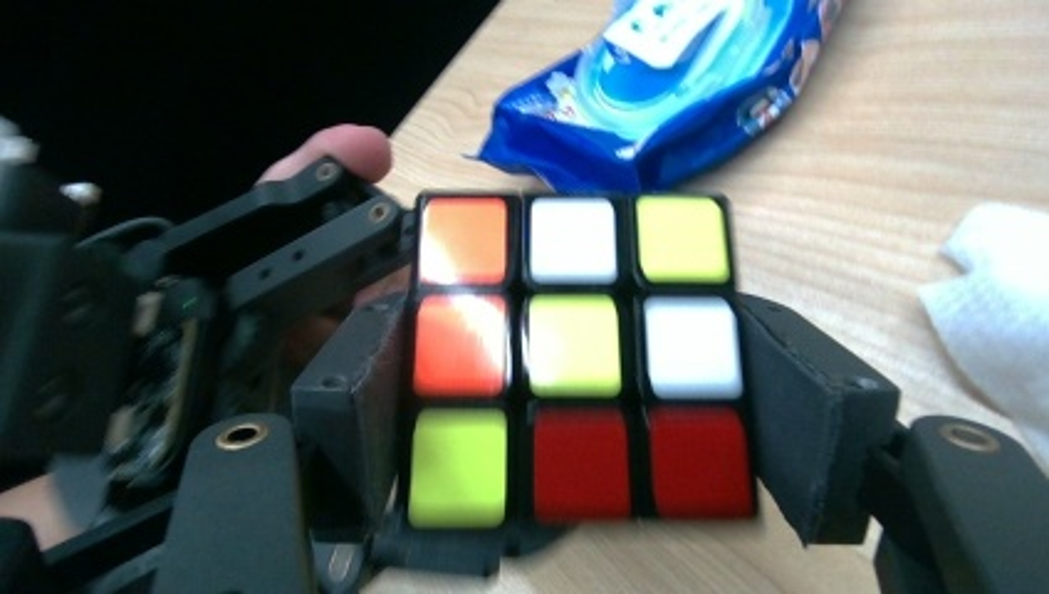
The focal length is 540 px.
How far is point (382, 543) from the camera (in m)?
0.104
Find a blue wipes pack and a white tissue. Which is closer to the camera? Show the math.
Blue wipes pack: at (654, 105), depth ≈ 24.6 cm
White tissue: at (988, 305), depth ≈ 14.8 cm
Compare the depths: 14.8 < 24.6
Closer to the camera: white tissue
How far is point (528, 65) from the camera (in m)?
0.380
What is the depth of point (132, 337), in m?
0.127
